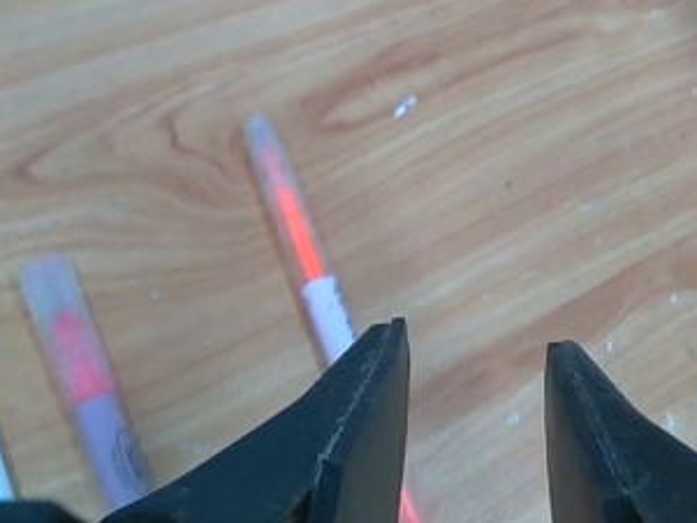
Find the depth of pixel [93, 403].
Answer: About 23.0 cm.
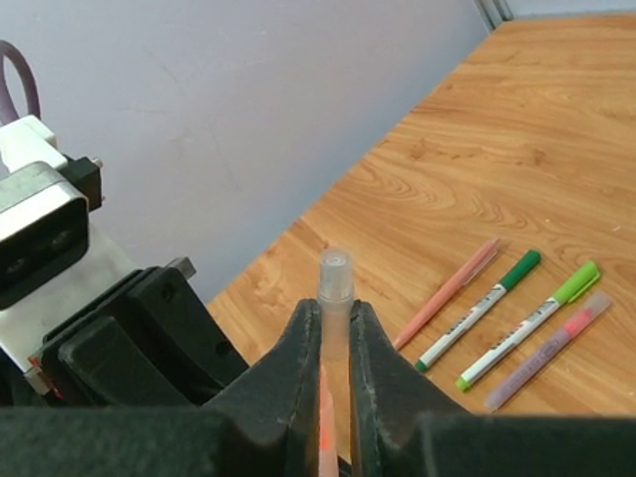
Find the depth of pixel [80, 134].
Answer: About 70.4 cm.
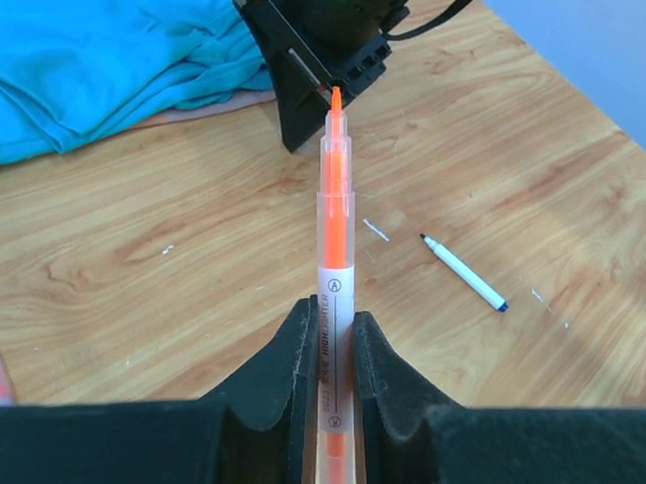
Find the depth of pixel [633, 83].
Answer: About 58.9 cm.
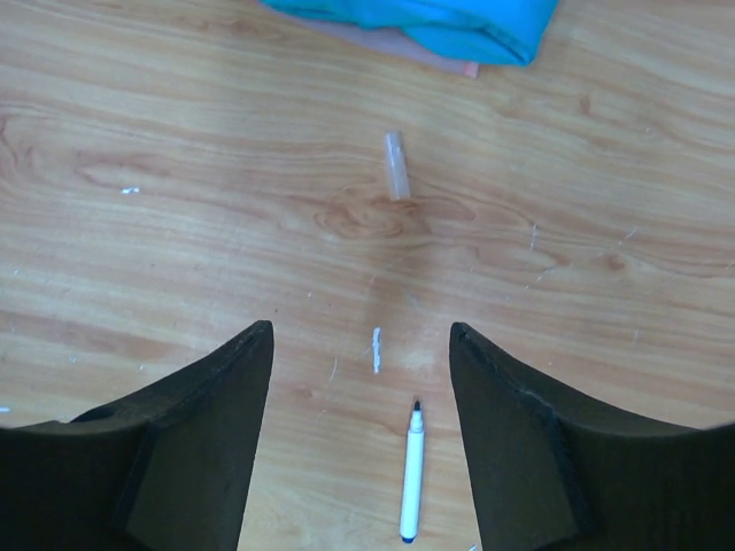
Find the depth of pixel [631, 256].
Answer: About 23.6 cm.
